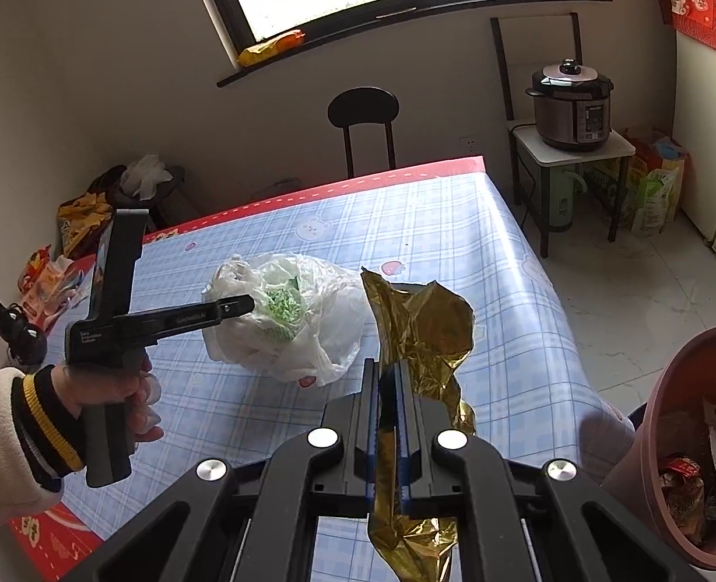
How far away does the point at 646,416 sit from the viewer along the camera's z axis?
233mm

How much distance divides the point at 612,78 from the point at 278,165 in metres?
1.493

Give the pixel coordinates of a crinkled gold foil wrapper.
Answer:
(419,326)

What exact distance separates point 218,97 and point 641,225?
70.77 inches

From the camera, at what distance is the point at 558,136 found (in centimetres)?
94.4

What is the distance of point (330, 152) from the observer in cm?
139.8

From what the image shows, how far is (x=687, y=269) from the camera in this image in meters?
0.951

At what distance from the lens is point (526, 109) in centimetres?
119.9

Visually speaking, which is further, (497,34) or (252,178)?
(252,178)

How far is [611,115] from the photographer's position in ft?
3.735

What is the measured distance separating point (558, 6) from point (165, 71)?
1.555 metres

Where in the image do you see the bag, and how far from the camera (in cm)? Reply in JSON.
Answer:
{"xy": [291, 321], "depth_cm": 31.7}

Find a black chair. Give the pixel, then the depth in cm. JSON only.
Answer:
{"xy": [364, 116], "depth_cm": 97.1}

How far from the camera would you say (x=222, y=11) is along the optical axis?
1.021 metres

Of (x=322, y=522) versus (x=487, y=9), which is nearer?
(x=322, y=522)

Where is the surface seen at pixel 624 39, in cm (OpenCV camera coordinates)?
(105.9, -101.1, 87.0)

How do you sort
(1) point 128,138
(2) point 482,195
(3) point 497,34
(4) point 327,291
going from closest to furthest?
(4) point 327,291, (2) point 482,195, (3) point 497,34, (1) point 128,138

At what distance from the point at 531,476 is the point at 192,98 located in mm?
1571

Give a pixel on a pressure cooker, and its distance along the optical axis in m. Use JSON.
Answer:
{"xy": [571, 105], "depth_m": 0.825}

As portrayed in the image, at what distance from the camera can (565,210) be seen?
1.246 m

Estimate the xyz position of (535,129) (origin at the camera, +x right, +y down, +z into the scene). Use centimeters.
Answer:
(65.3, -59.9, 111.6)
